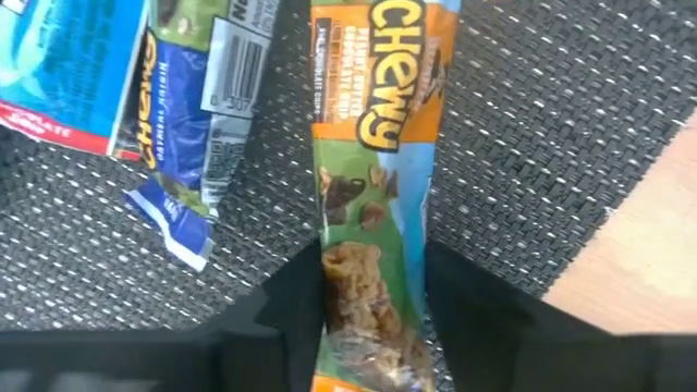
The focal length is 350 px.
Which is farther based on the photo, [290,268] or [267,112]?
[267,112]

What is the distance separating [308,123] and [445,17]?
45mm

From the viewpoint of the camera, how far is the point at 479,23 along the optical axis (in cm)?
9.3

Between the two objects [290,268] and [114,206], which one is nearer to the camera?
[290,268]

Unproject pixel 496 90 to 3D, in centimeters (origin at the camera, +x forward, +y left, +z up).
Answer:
(9.6, -4.0, 2.9)

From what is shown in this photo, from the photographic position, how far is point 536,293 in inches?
4.23

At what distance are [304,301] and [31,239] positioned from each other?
4.48 inches

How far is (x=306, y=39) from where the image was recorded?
0.098 meters

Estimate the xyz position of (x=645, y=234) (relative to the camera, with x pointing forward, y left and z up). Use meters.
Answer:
(0.101, -0.086, -0.011)

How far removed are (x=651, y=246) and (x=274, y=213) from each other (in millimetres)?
111

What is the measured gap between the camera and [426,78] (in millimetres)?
81

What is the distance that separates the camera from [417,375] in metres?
0.097

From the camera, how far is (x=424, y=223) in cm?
9.5

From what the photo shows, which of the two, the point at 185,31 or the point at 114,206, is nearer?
the point at 185,31

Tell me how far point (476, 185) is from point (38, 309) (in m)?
0.157

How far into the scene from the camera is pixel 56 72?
0.083 metres

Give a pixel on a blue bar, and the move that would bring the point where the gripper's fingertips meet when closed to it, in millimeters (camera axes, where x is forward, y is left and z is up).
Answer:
[192,98], offset (-29, 46, 41)

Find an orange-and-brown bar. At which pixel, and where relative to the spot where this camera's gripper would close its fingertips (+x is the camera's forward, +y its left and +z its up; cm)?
(370, 196), offset (-2.3, 0.5, 1.8)

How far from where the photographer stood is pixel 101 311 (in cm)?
12.4
